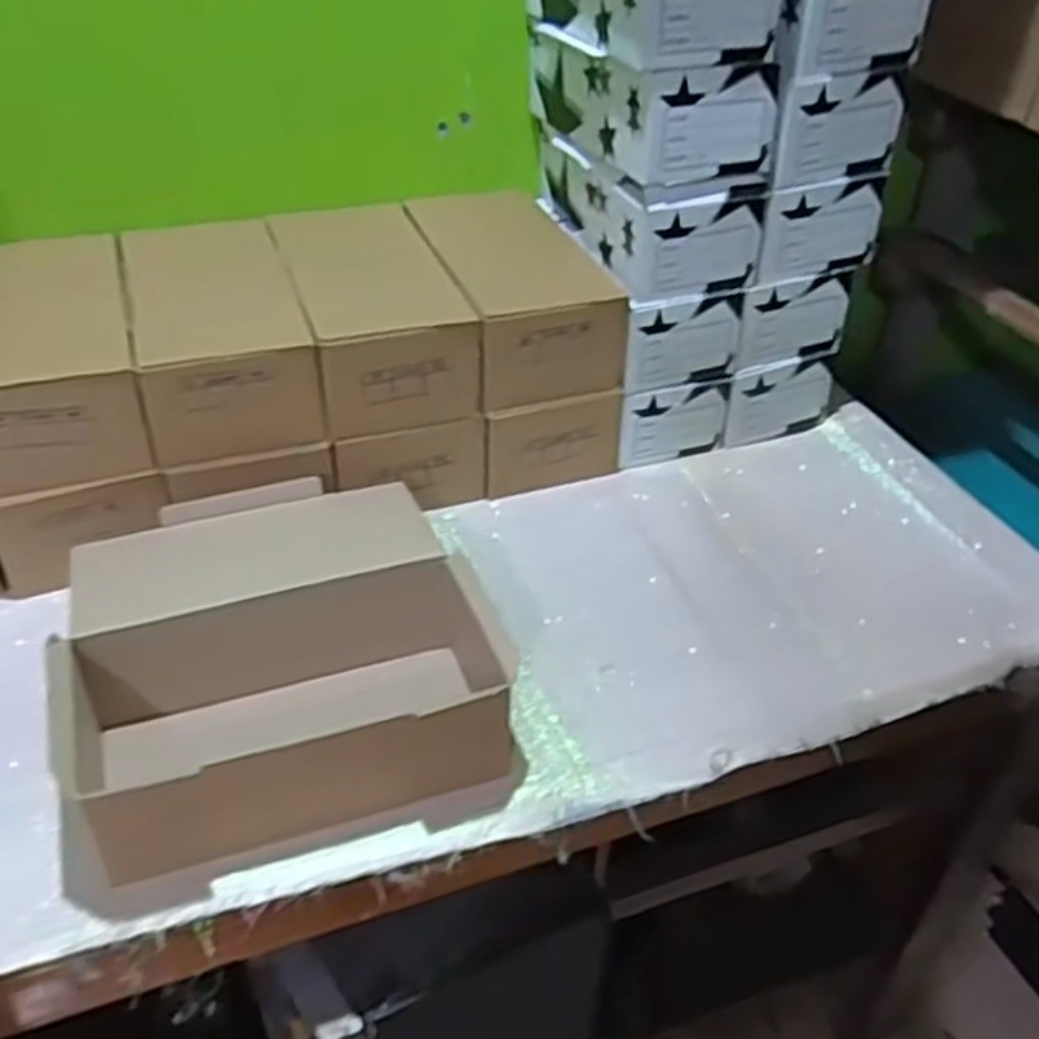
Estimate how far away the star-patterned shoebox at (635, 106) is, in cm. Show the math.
Endpoints: (530, 101), (774, 135)
True span: about 22.6 cm
Span in the image = sqrt((774 - 530)^2 + (135 - 101)^2) = 246 px
Focal length: about 1000 px
Distance = focal length * true span / span in the image = 1000 * 22.6 / 246 = 91.9 cm
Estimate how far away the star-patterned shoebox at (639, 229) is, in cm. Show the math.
Endpoints: (542, 192), (759, 254)
True span: about 22.1 cm
Span in the image = sqrt((759 - 542)^2 + (254 - 192)^2) = 226 px
Distance = focal length * true span / span in the image = 1000 * 22.1 / 226 = 97.8 cm
